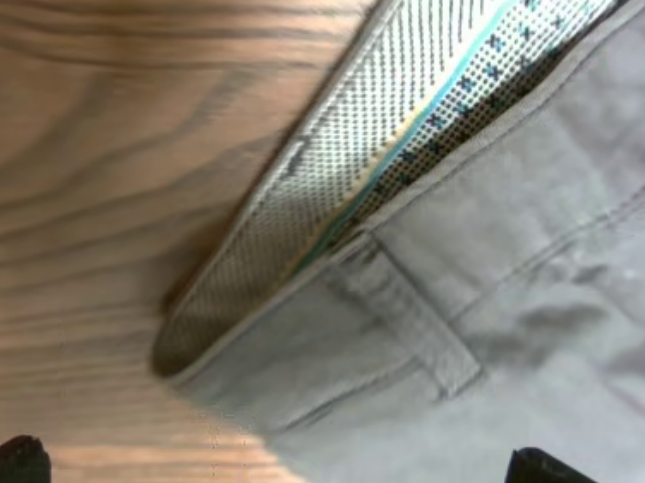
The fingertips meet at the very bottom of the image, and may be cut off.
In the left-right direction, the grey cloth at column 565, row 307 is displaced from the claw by 8 centimeters to the right.
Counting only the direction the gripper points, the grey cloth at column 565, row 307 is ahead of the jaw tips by 7 centimeters.
